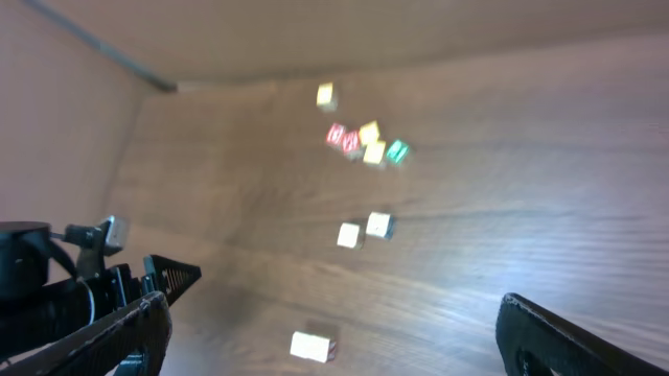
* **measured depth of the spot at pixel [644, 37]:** 44.4 cm
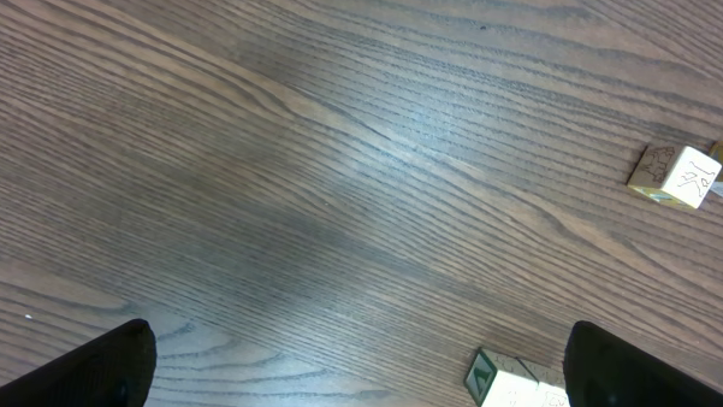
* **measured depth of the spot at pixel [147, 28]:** 22.0 cm
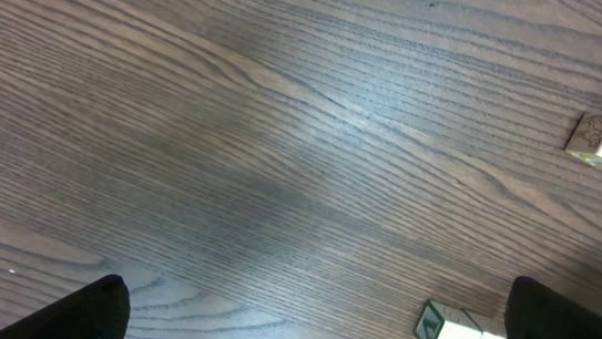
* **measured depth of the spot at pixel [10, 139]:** 23.2 cm
